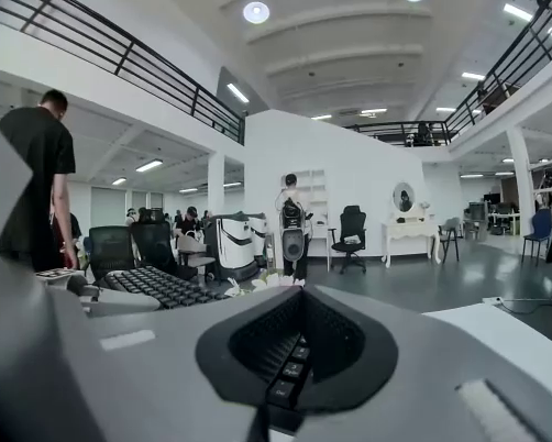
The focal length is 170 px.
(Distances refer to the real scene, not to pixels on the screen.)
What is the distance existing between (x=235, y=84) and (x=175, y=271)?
199.03 inches

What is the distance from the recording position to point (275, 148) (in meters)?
3.283

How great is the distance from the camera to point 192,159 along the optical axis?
3.660 meters

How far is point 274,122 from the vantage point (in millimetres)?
3273

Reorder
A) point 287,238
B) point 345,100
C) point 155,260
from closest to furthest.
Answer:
point 155,260, point 287,238, point 345,100

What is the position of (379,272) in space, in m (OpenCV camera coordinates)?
(1.505, 0.796, 2.125)

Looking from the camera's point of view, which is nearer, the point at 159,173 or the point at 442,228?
the point at 442,228

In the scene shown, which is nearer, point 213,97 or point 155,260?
point 155,260

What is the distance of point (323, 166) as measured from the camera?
9.511 ft

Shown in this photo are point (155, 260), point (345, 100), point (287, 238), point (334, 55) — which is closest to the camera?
point (155, 260)

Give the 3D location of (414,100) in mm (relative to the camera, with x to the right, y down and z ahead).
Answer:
(4587, -4092, 3563)

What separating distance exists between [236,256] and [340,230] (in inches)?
70.75

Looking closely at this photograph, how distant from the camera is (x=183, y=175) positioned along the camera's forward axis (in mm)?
4643

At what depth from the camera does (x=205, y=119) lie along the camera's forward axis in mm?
2891

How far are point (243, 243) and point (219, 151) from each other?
5.947 ft

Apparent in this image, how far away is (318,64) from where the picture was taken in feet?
11.494

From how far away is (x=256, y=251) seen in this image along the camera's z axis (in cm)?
300.3

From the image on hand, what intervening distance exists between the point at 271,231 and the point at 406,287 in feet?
8.235

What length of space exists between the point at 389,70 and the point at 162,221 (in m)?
6.559

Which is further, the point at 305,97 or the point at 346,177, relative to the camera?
the point at 305,97

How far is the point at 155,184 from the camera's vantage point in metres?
5.198

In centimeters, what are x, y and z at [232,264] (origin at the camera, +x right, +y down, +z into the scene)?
(-64.1, 63.6, 243.0)

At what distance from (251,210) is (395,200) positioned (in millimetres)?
2845
